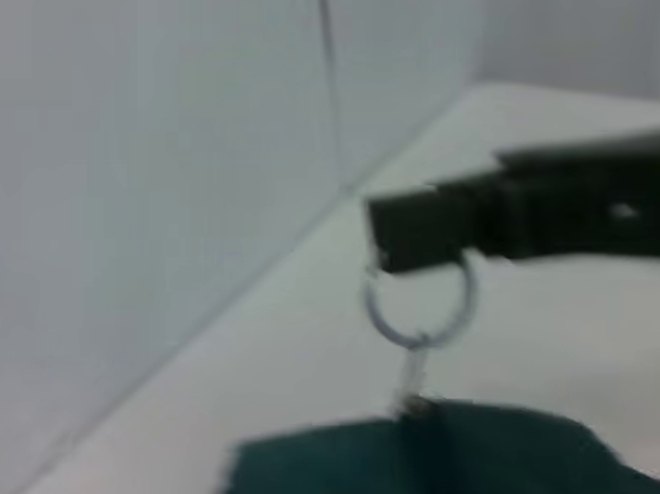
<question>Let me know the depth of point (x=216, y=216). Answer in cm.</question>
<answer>59.8 cm</answer>
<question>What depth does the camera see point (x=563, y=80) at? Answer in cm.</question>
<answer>104.2 cm</answer>
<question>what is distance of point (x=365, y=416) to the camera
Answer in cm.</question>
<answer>53.8 cm</answer>
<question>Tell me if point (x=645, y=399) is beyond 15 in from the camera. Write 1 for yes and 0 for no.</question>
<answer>1</answer>
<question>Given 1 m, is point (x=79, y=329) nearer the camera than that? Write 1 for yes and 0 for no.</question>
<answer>1</answer>
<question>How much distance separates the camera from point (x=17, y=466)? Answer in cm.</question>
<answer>50.5 cm</answer>
